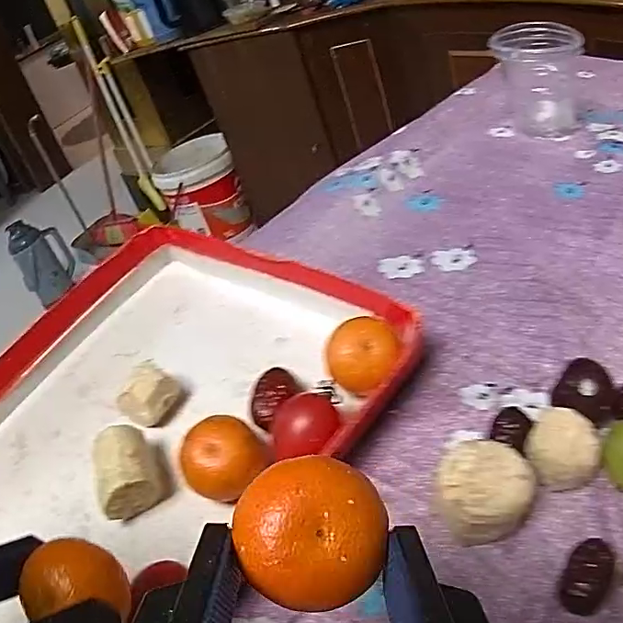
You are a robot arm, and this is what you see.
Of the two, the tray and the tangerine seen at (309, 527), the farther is the tray.
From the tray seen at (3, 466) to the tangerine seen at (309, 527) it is 24.9cm.
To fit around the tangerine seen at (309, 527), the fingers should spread 3.2cm.
